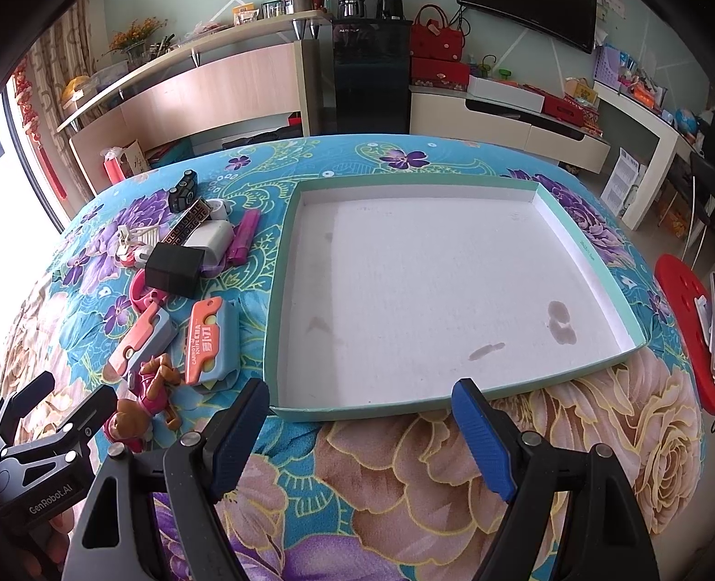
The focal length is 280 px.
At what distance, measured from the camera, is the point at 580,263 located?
0.22 m

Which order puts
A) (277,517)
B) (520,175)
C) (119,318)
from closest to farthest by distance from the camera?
(277,517) → (119,318) → (520,175)

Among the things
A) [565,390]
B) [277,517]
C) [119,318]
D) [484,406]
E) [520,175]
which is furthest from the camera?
[520,175]

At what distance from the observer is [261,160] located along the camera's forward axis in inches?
14.70

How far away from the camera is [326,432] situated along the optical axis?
154 mm

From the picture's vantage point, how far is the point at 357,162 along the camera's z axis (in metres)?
0.35

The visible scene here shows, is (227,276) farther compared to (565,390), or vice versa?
(227,276)

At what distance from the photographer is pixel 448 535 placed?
10.7 cm

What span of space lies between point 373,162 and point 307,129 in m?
0.75

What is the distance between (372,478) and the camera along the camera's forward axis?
0.441 ft

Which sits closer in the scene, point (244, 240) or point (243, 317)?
point (243, 317)

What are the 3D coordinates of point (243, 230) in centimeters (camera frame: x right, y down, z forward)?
(-11.8, -6.4, 27.1)

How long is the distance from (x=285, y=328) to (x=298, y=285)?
43 millimetres

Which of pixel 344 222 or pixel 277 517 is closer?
pixel 277 517

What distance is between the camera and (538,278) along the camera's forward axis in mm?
220

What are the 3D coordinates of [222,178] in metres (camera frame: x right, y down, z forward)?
(-0.196, -0.167, 0.353)

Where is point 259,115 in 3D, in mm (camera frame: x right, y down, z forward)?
(-518, -944, 1226)

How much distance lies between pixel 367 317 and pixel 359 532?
146 millimetres

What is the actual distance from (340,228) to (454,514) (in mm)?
252

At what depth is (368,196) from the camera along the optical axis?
0.969 ft

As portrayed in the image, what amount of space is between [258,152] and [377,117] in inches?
37.78

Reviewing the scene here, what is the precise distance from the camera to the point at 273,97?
45.02 inches

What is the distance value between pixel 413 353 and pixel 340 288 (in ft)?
0.26
